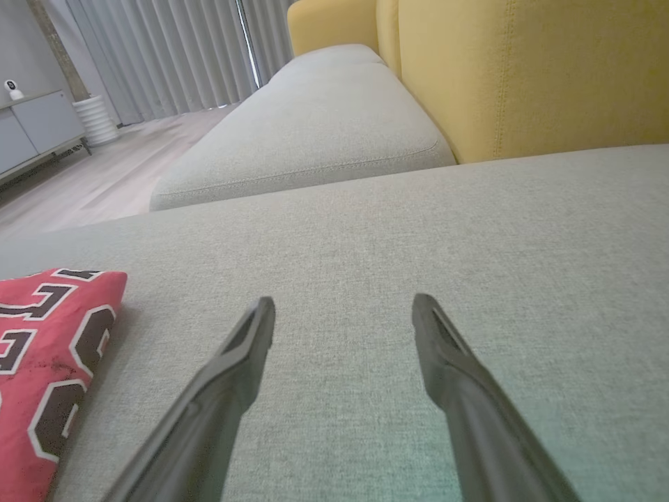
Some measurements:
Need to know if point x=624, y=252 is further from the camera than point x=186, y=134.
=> no
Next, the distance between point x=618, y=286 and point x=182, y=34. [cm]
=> around 403.9 cm
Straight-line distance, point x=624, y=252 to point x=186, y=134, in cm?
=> around 299.7 cm
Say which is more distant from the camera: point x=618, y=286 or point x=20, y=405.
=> point x=618, y=286
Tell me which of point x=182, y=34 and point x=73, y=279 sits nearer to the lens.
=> point x=73, y=279
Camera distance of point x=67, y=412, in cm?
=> around 16.4 cm
